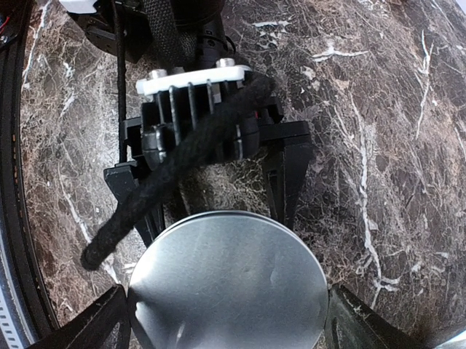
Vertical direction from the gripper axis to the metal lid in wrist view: Up.
